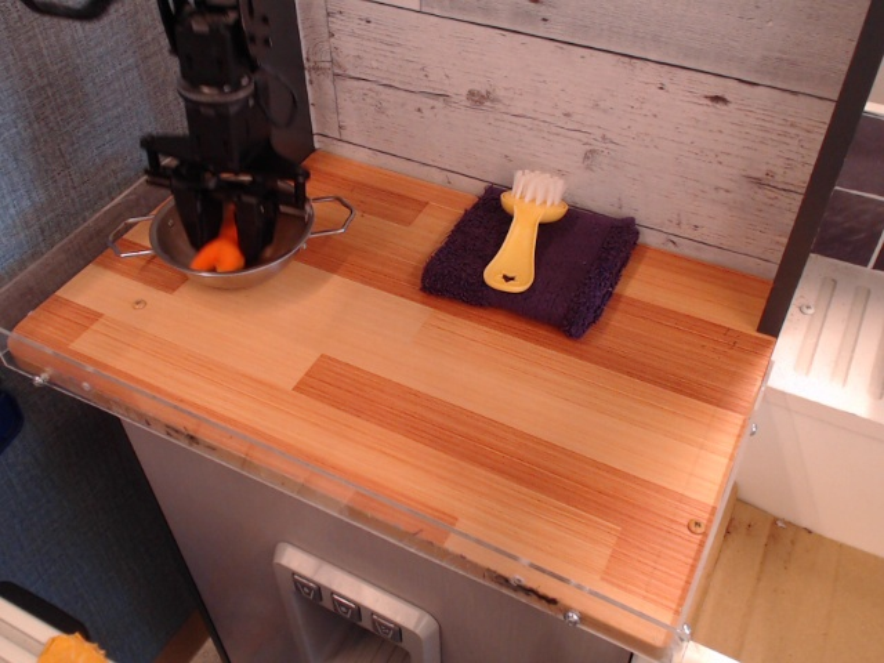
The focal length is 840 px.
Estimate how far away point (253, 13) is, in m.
0.423
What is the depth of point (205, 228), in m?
0.507
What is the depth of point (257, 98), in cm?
46.6
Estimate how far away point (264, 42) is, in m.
0.444
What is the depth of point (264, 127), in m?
0.485
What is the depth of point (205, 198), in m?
0.497
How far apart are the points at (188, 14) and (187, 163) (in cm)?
9.0
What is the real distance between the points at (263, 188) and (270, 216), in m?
0.019
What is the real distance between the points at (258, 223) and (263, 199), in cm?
1.5
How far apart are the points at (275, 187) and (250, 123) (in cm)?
3.9
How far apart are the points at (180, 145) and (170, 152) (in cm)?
0.9
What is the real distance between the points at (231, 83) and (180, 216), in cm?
9.8
